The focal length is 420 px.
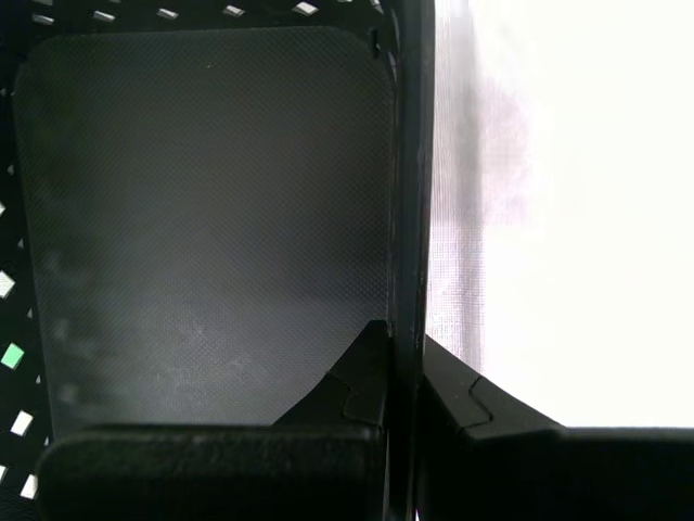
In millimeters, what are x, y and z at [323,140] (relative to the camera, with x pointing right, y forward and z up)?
(-11, 154, 45)

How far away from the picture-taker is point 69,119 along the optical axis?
0.539 feet

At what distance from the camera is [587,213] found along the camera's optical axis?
16.1 cm

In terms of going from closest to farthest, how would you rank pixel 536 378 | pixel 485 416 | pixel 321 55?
pixel 485 416, pixel 321 55, pixel 536 378

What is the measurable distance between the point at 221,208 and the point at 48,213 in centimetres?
7.5

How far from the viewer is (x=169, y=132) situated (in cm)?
16.1

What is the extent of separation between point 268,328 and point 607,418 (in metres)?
0.14

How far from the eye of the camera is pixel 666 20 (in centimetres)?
15.2

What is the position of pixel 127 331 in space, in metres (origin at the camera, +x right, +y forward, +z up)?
(-0.096, 0.178, -0.029)

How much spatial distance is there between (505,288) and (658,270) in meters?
0.06

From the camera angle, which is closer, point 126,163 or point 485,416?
point 485,416

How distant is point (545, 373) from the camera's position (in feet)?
0.55

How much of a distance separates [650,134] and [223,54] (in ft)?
0.53

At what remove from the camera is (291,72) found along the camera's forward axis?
0.495ft

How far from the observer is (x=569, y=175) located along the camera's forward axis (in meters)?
0.16

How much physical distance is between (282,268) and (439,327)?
67mm

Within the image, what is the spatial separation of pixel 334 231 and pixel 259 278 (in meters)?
0.04

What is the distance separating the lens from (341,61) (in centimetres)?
14.8

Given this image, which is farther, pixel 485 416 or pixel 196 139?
pixel 196 139

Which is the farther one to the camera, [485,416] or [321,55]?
[321,55]

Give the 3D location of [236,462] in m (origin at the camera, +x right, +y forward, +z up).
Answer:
(-0.010, 0.036, -0.017)

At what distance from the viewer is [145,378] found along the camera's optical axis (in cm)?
18.1

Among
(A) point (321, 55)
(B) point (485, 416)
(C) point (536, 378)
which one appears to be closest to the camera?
(B) point (485, 416)
